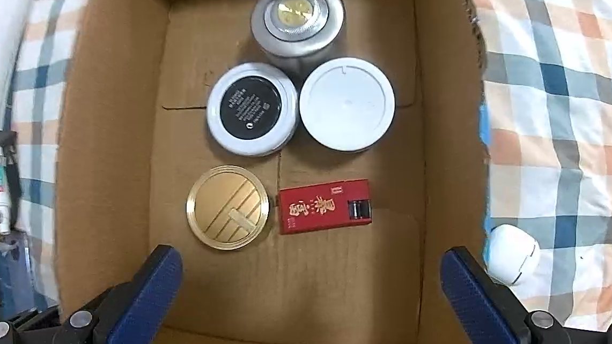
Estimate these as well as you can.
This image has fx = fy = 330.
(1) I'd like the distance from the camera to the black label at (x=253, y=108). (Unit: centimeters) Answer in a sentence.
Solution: The black label at (x=253, y=108) appears at a camera distance of 24 cm.
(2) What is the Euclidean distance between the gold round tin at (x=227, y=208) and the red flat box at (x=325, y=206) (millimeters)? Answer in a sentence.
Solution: From the gold round tin at (x=227, y=208) to the red flat box at (x=325, y=206) it is 72 mm.
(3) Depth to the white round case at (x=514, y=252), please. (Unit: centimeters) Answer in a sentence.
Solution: Looking through the camera, the white round case at (x=514, y=252) is about 22 cm away.
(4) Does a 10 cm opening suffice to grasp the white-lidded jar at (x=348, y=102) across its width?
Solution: yes
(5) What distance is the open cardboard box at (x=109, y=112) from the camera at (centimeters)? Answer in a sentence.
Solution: Relative to the camera, the open cardboard box at (x=109, y=112) sits at a depth of 22 cm.
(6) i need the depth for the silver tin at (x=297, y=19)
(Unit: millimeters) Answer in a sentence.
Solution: Looking through the camera, the silver tin at (x=297, y=19) is about 214 mm away.
